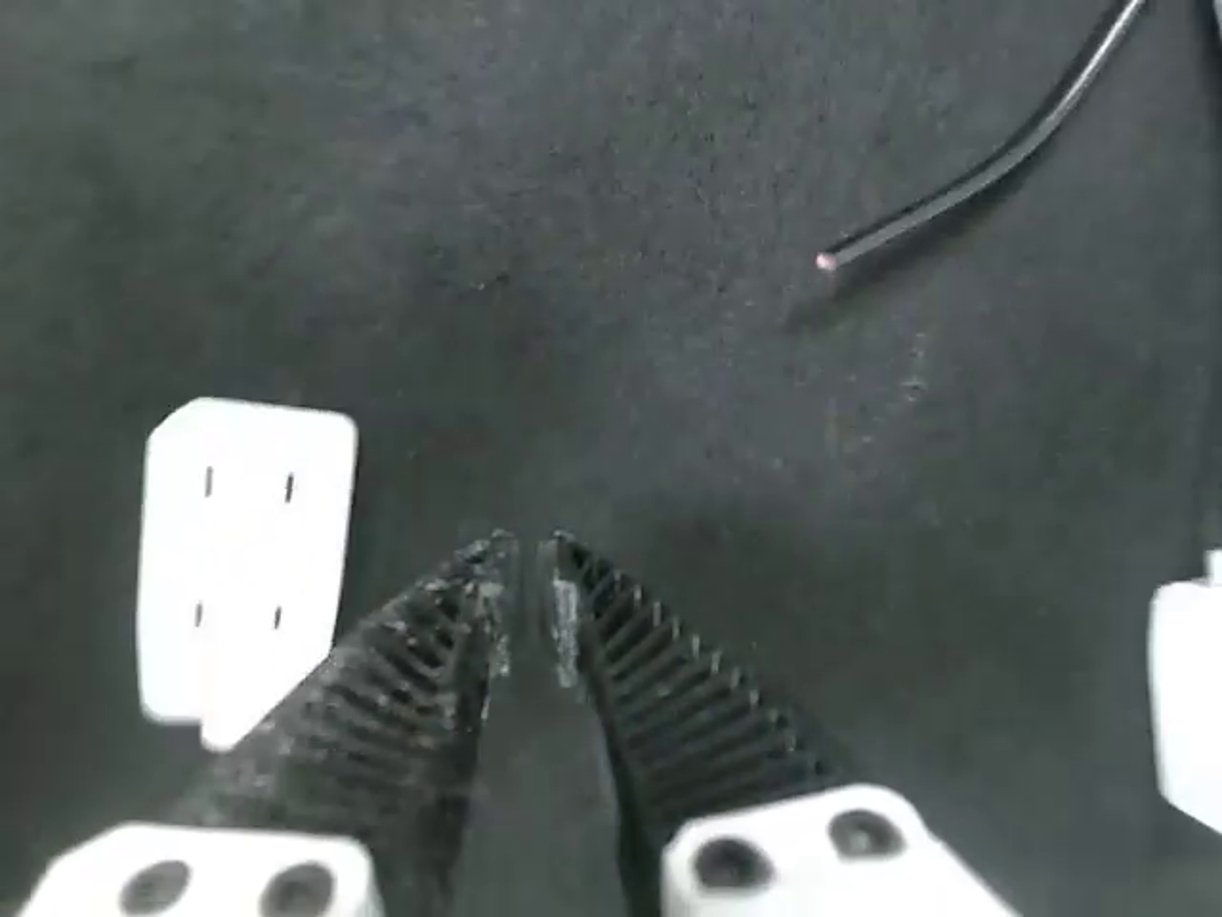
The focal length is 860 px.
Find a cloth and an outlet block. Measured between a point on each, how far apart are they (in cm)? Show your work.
Cloth: pixel (671, 289), depth ≈ 15.9 cm
Outlet block: pixel (245, 554), depth ≈ 15.6 cm
Offset across the image ≈ 9.1 cm
Depth offset = 15.9 − 15.6 = 0.3 cm
Straight-line distance = √(offset across the image² + depth offset²) = √(9.1² + 0.3²) = 9.1 cm
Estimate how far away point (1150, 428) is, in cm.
17.3
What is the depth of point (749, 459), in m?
0.166
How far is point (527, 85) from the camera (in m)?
0.151
